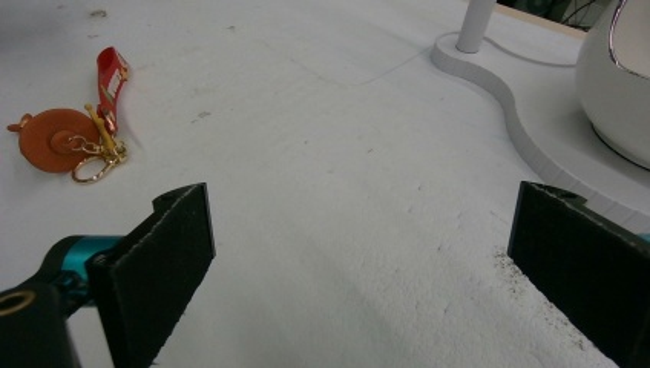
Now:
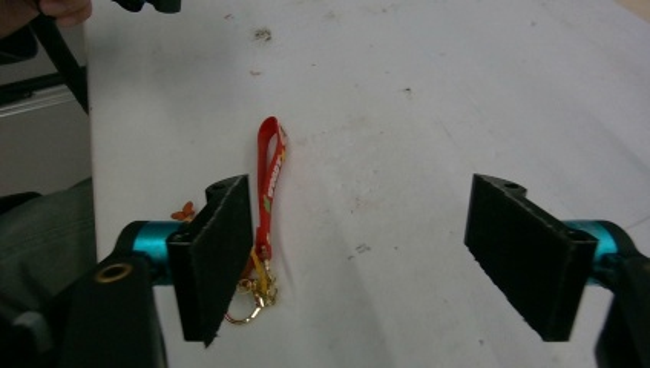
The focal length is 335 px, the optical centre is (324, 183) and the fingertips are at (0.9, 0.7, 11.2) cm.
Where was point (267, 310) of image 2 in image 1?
[118, 167]
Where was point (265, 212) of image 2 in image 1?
[106, 98]
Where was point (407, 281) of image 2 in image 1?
[243, 123]
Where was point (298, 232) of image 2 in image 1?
[144, 117]
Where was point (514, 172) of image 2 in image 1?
[318, 54]
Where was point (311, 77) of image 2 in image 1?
[147, 31]
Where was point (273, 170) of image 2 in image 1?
[113, 75]
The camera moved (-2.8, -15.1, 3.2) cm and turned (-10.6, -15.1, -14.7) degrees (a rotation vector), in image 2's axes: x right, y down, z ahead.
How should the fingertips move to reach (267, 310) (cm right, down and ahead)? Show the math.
Match in image 1: (118, 167)
Lens distortion: small
Without the rotation = (118, 167) rotated by (10.6, 15.1, 14.7) degrees = (236, 72)
Disparity in y = 72 − 310 = -238 px
Pixels from centre = 72 − 183 = -111 px
Depth = (focal length × move down − pixels from centre × move ahead) ÷ disparity = (335 × (-15.1) − (-111) × 3.2) ÷ (-238) = (-5058.5 − (-355.2)) ÷ (-238) = -4703.3 ÷ (-238) = 19.8 cm
Right of the camera = (x − centre x) × depth ÷ focal length = (267 − 324) × 19.8 ÷ 335 = -3.4 cm
Down from the camera = (y − centre y) × depth ÷ focal length = (310 − 183) × 19.8 ÷ 335 = 7.5 cm
Offset = (right, down, depth) − fingertips = (-3.4, 7.5, 19.8) − (0.9, 0.7, 11.2) = (-4.3, 6.8, 8.6) cm
Between the fingers? no
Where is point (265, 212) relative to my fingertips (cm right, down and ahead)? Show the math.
Match in image 1: (106, 98)
Lens distortion: small
Without the rotation = (106, 98) rotated by (10.6, 15.1, 14.7) degrees = (237, 2)
Disparity in y = 2 − 212 = -210 px
Pixels from centre = 2 − 183 = -181 px
Depth = (focal length × move down − pixels from centre × move ahead) ÷ disparity = (335 × (-15.1) − (-181) × 3.2) ÷ (-210) = (-5058.5 − (-579.2)) ÷ (-210) = -4479.3 ÷ (-210) = 21.3 cm
Right of the camera = (x − centre x) × depth ÷ focal length = (265 − 324) × 21.3 ÷ 335 = -3.8 cm
Down from the camera = (y − centre y) × depth ÷ focal length = (212 − 183) × 21.3 ÷ 335 = 1.8 cm
Offset = (right, down, depth) − fingertips = (-3.8, 1.8, 21.3) − (0.9, 0.7, 11.2) = (-4.7, 1.1, 10.1) cm
Between the fingers? no
